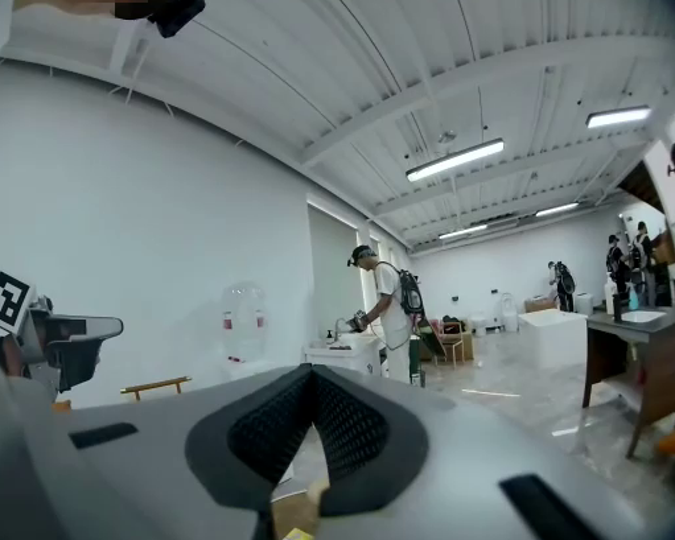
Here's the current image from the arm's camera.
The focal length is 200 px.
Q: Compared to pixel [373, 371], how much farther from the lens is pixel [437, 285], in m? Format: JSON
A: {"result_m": 3.18}
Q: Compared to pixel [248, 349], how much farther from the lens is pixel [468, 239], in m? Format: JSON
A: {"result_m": 3.67}
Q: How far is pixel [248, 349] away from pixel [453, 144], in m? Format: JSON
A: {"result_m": 3.19}
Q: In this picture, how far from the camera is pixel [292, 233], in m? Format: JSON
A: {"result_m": 2.09}
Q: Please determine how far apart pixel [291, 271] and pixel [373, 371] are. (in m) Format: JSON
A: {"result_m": 1.31}
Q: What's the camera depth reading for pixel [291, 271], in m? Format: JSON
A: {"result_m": 1.94}
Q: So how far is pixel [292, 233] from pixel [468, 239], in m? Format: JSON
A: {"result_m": 4.71}
